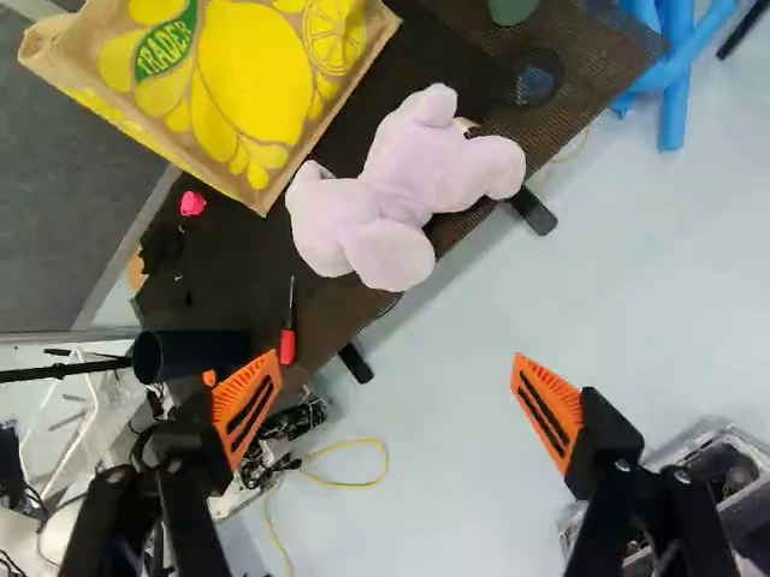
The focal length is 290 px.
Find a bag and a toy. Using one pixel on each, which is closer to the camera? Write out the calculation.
Bag: pixel (253, 73), depth ≈ 44.4 cm
Toy: pixel (402, 180), depth ≈ 33.2 cm
Compare the depths: 33.2 < 44.4
Answer: toy
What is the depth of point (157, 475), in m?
0.100
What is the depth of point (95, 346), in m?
0.944
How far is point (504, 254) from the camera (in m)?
0.991
